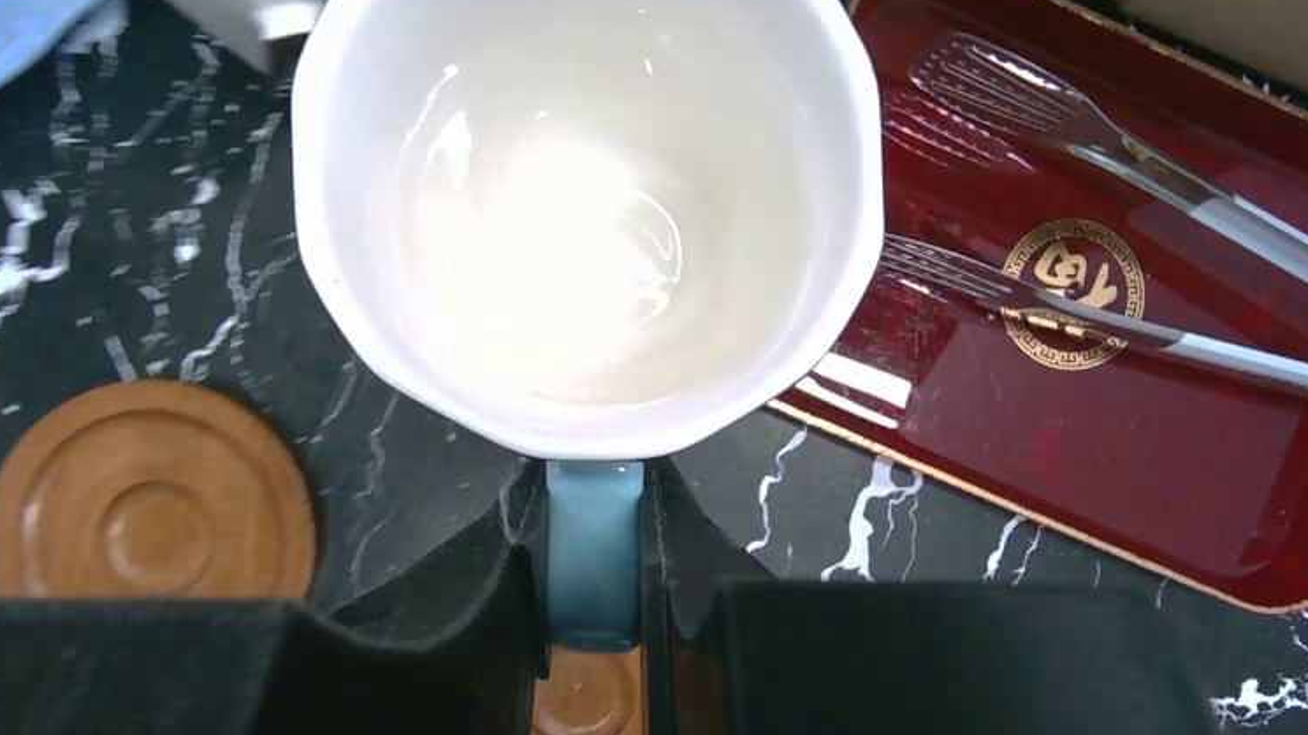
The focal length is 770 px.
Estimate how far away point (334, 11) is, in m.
0.103
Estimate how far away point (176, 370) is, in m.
0.267
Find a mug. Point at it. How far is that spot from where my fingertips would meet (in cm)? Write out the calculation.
Where the fingertips would meet: pixel (599, 471), depth ≈ 14.9 cm
Mug: pixel (589, 116), depth ≈ 11.6 cm
Ahead = object depth - fingertip depth = 11.6 - 14.9 = -3.3 cm
Right of the fingertips ≈ 0.0 cm
Down from the fingertips ≈ -5.8 cm
Straight-line distance = √(ahead² + right² + down²) = √((-3.3)² + 0.0² + (-5.8)²) = 6.7 cm
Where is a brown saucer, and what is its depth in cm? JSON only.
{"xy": [148, 503], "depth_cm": 26.2}
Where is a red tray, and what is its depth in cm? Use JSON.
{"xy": [1210, 473], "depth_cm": 28.2}
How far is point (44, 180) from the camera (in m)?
0.264
